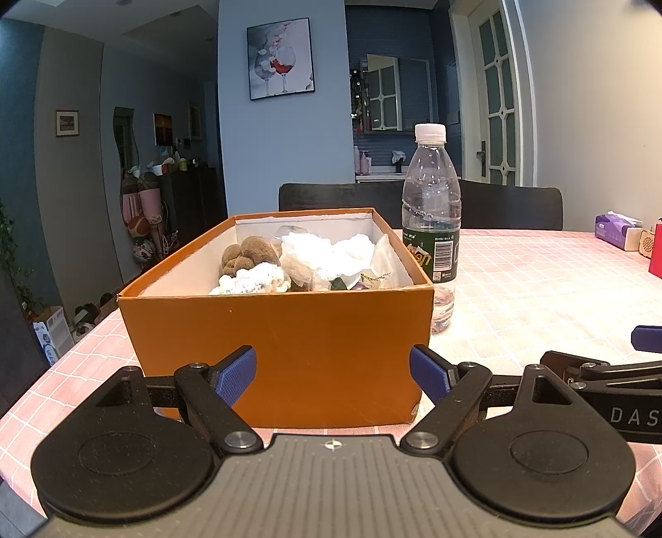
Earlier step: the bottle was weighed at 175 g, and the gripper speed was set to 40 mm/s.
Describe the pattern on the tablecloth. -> It has a grid of pale lines forming checks on a pink background.
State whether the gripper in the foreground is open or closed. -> It is open.
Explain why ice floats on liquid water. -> Ice floats because it is less dense than liquid water.
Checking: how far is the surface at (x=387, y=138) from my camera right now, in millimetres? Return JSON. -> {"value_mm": 2407}
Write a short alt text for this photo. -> A gripper faces an open orange box of assorted items beside a clear plastic bottle on a dining table.
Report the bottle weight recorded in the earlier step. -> 175 g
